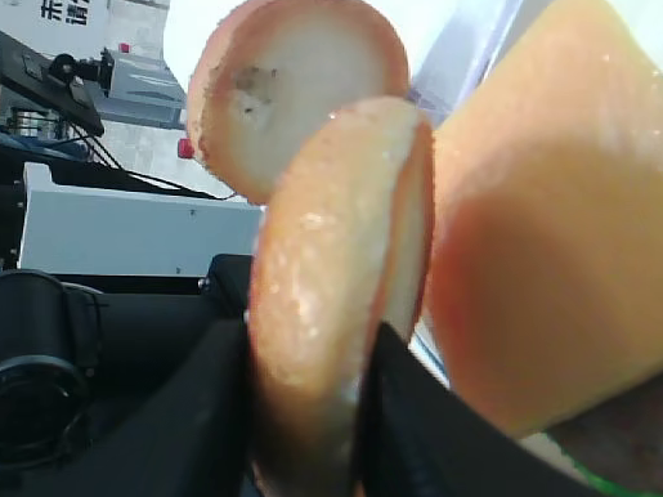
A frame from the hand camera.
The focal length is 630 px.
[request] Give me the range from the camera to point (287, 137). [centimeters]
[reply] 25.8 centimeters
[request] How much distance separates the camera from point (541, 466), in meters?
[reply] 0.073 meters
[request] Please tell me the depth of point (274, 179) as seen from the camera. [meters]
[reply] 0.265 meters
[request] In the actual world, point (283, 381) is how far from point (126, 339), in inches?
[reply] 12.1 inches
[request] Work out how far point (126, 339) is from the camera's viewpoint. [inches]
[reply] 14.9 inches
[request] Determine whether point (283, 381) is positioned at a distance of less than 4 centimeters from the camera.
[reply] No
